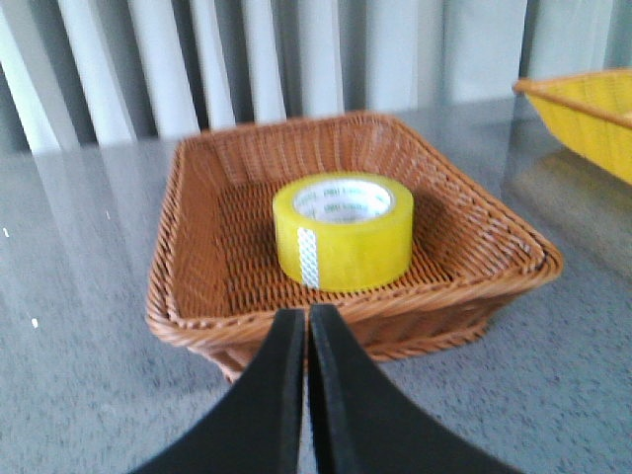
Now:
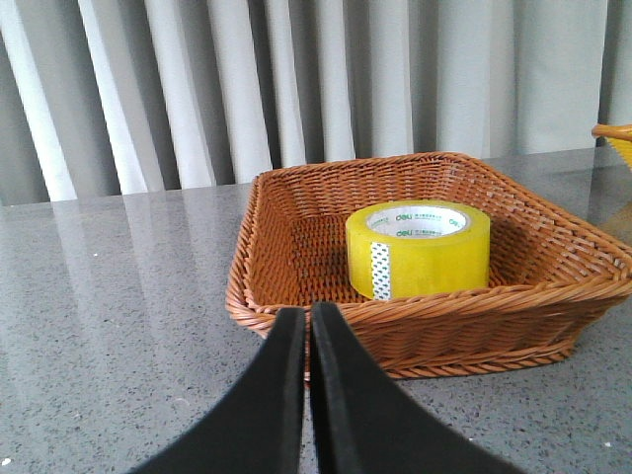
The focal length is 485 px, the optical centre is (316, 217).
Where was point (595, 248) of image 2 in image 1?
[509, 231]
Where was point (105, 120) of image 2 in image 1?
[2, 66]
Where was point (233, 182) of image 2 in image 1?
[155, 134]
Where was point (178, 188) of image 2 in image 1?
[94, 141]
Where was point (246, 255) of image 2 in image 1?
[167, 250]
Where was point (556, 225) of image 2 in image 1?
[474, 203]
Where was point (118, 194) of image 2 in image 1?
[26, 151]
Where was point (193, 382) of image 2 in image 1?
[119, 386]
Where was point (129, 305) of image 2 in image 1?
[48, 297]
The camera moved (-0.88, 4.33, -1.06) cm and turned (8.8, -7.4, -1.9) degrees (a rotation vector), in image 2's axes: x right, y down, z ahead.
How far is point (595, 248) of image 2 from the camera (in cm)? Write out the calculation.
Match in image 1: (509, 231)
Lens distortion: small
Corrected for the turn = (509, 231) rotated by (-8.8, 7.4, 1.9) degrees = (589, 318)
Parallax in y = 318 - 248 = 70 px
Pixels from centre = 318 - 217 = 101 px
Depth = (focal length * move down - pixels from centre * move ahead) / parallax = (485 * 4.33 - 101 * (-1.06)) / 70 = (2100.05 - (-107.06)) / 70 = 2207.11 / 70 = 31.5 cm
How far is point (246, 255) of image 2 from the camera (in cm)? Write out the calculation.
Match in image 1: (167, 250)
Lens distortion: small
Corrected for the turn = (167, 250) rotated by (-8.8, 7.4, 1.9) degrees = (229, 320)
Parallax in y = 320 - 255 = 65 px
Pixels from centre = 320 - 217 = 103 px
Depth = (focal length * move down - pixels from centre * move ahead) / parallax = (485 * 4.33 - 103 * (-1.06)) / 65 = (2100.05 - (-109.18)) / 65 = 2209.23 / 65 = 34.0 cm
